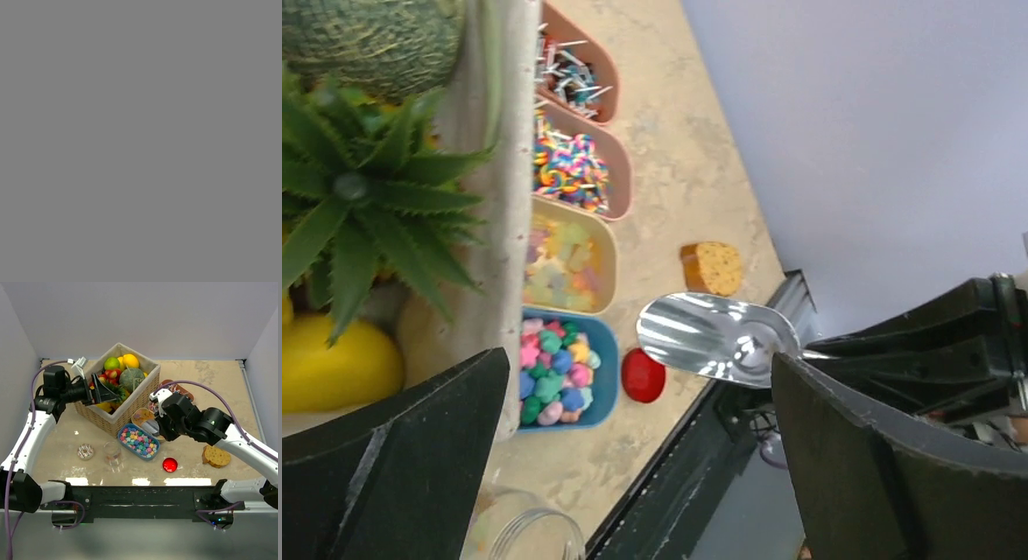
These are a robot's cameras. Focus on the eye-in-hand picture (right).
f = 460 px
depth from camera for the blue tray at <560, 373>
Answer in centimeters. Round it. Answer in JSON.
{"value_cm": 42}
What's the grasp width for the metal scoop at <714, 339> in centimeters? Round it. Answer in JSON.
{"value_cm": 6}
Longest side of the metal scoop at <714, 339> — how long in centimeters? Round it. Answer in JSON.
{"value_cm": 11}
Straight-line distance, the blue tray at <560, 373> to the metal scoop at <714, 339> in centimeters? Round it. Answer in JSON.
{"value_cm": 17}
